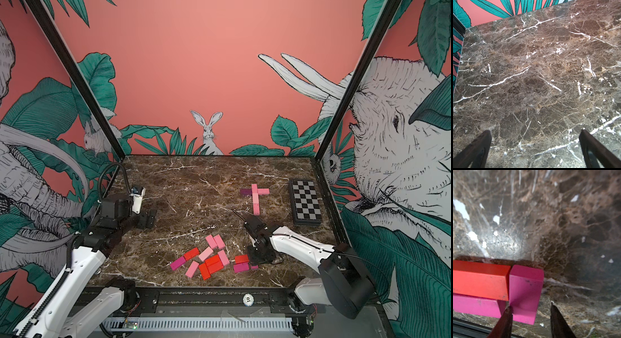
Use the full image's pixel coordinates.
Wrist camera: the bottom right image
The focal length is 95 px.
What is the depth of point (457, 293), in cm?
10.0
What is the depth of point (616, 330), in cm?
11.3
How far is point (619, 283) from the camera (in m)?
0.083
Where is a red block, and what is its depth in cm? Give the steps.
Position in the image: (477, 279)
Endpoints: (473, 296), (477, 262)
Size in pixels = sqrt((477 - 473)**2 + (296 - 262)**2) = 34 px
Physical size ~ 3.2 cm
Depth = focal length * physical size / size in pixels = 95 * 3.2 / 34 = 8.9 cm
